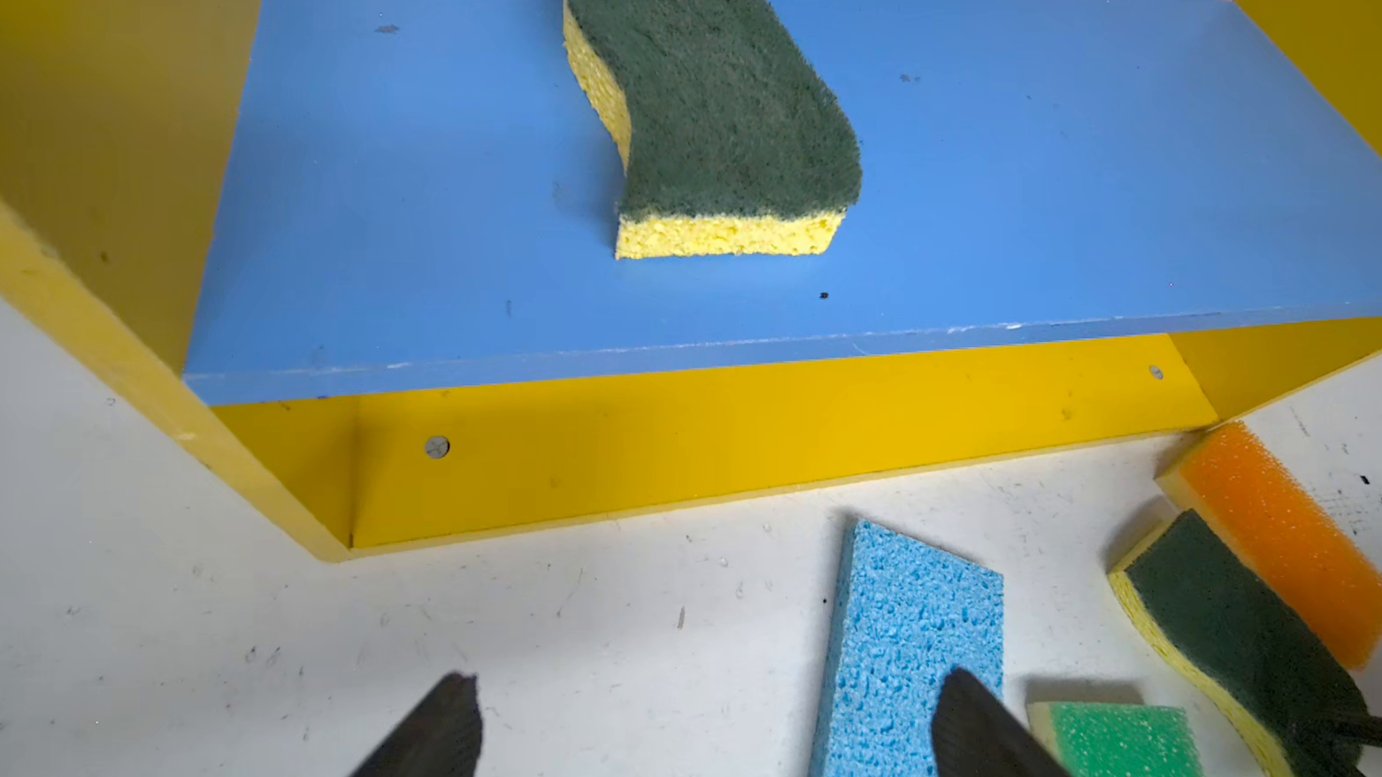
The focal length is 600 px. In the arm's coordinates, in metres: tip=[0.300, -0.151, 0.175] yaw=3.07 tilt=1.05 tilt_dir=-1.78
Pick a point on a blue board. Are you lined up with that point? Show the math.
Blue board: at (1116, 174)
Where the gripper would land if lowered vertically: (596, 738)
Error right in the picture ≈ 0.175 m
Error up in the picture ≈ 0.173 m
Picture right, in the arm's axes = (cos(yaw), sin(yaw)) = (cos(3.07), sin(3.07)) = (-0.997, 0.072)
Picture up, in the arm's axes = (-sin(yaw), cos(yaw)) = (-0.072, -0.997)
Move = error right * picture right + error up * picture up = 0.175 * (-0.997, 0.072) + 0.173 * (-0.072, -0.997) = (-0.187, -0.160) m
New position = tip + move = (0.300, -0.151) + (-0.187, -0.160) = (0.113, -0.311) m
Length of the move = sqrt((-0.187)^2 + (-0.160)^2) = 0.246 m
Lined up (within 0.02 m)? 0.246 >= 0.02, so no
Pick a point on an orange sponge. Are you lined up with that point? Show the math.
Orange sponge: at (1228, 480)
Where the gripper would land if lowered vertically: (596, 738)
Error right in the picture ≈ 0.350 m
Error up in the picture ≈ 0.115 m
Picture right, in the arm's axes = (cos(yaw), sin(yaw)) = (cos(3.07), sin(3.07)) = (-0.997, 0.072)
Picture up, in the arm's axes = (-sin(yaw), cos(yaw)) = (-0.072, -0.997)
Move = error right * picture right + error up * picture up = 0.350 * (-0.997, 0.072) + 0.115 * (-0.072, -0.997) = (-0.357, -0.089) m
New position = tip + move = (0.300, -0.151) + (-0.357, -0.089) = (-0.057, -0.240) m
Length of the move = sqrt((-0.357)^2 + (-0.089)^2) = 0.368 m
Lined up (within 0.02 m)? 0.368 >= 0.02, so no
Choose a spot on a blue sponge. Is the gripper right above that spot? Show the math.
Blue sponge: at (915, 624)
Where the gripper would land if lowered vertically: (596, 738)
Error right in the picture ≈ 0.135 m
Error up in the picture ≈ 0.039 m
Picture right, in the arm's axes = (cos(yaw), sin(yaw)) = (cos(3.07), sin(3.07)) = (-0.997, 0.072)
Picture up, in the arm's axes = (-sin(yaw), cos(yaw)) = (-0.072, -0.997)
Move = error right * picture right + error up * picture up = 0.135 * (-0.997, 0.072) + 0.039 * (-0.072, -0.997) = (-0.137, -0.029) m
New position = tip + move = (0.300, -0.151) + (-0.137, -0.029) = (0.163, -0.180) m
Length of the move = sqrt((-0.137)^2 + (-0.029)^2) = 0.140 m
Lined up (within 0.02 m)? 0.140 >= 0.02, so no
